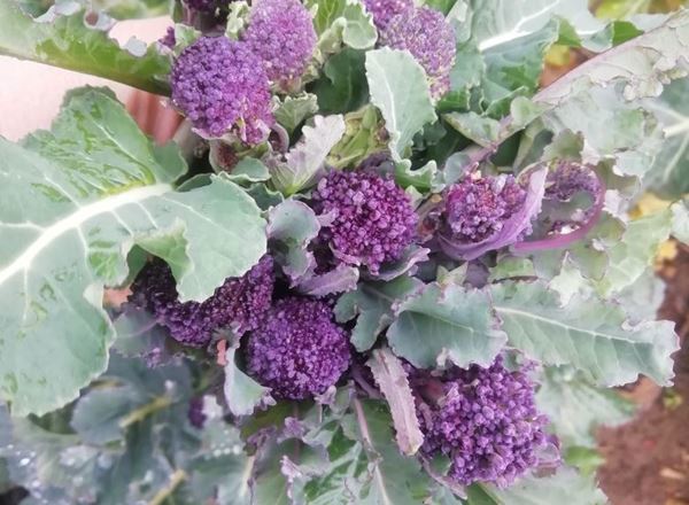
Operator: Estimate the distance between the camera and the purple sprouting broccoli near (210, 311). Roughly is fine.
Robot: 53 centimetres
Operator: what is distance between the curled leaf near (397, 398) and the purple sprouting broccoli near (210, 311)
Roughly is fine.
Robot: 8 centimetres
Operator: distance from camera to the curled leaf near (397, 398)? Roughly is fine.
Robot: 52 centimetres
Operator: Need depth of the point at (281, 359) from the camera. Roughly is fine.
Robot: 53 centimetres
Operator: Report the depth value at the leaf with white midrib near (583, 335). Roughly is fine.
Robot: 54 centimetres
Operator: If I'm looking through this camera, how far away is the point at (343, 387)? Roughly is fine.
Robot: 55 centimetres
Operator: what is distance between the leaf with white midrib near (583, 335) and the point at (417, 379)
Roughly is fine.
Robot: 7 centimetres
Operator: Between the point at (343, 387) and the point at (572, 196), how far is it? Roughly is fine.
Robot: 13 centimetres
